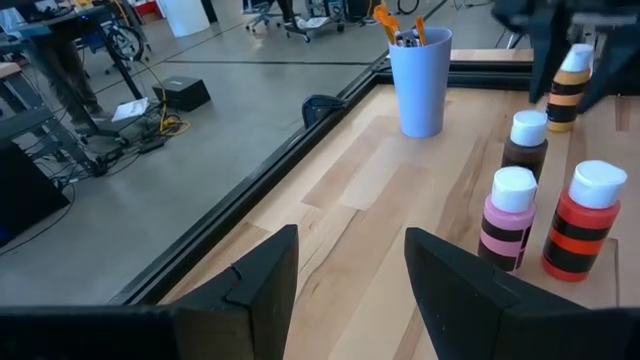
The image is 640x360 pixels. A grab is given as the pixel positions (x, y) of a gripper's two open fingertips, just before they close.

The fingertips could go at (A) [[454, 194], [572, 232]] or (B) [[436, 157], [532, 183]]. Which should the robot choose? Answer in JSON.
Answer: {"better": "A", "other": "misses"}

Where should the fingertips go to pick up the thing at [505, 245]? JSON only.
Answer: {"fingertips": [[467, 204], [553, 220]]}

